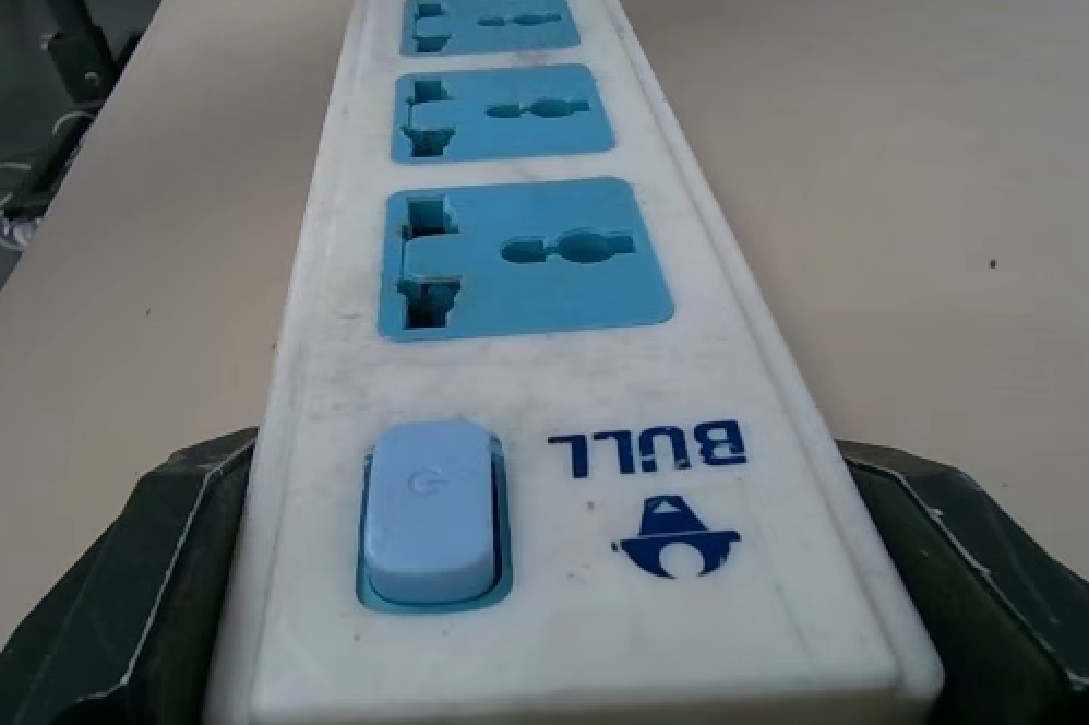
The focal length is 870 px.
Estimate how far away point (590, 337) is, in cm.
9.2
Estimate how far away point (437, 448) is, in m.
0.076
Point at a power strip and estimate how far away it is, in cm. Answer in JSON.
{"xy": [529, 311], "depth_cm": 9.7}
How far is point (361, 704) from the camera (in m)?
0.062
